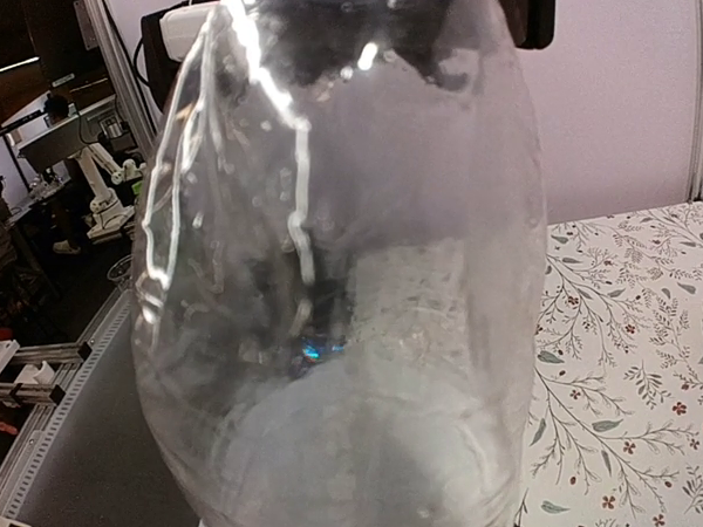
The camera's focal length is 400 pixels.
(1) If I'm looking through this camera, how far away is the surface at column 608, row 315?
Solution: The camera is 438 mm from the surface at column 608, row 315.
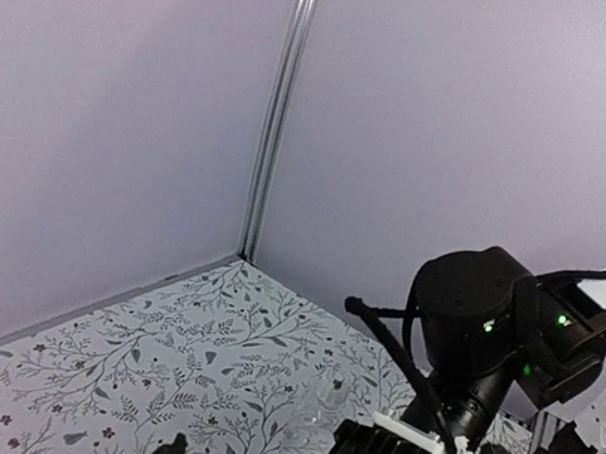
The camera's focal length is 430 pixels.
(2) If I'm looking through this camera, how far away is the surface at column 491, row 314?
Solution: The camera is 207 mm from the surface at column 491, row 314.
